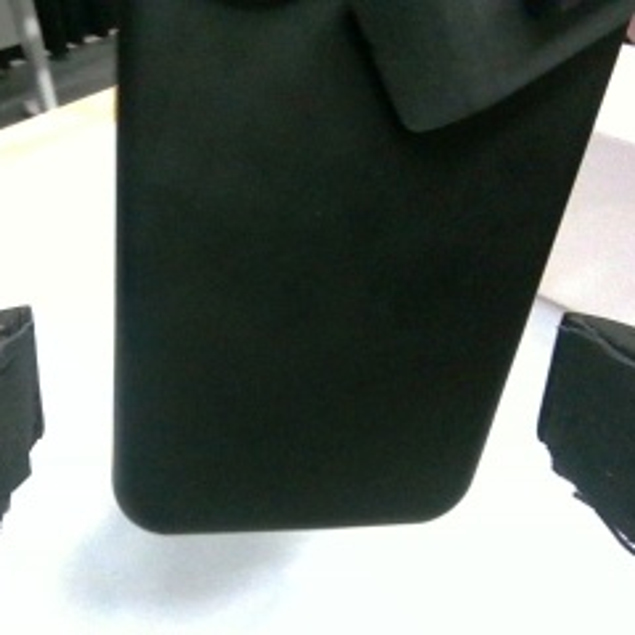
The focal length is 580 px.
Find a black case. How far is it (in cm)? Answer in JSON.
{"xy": [342, 205], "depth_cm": 9.1}
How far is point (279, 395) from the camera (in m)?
0.106
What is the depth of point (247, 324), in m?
0.099
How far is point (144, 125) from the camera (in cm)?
8.3
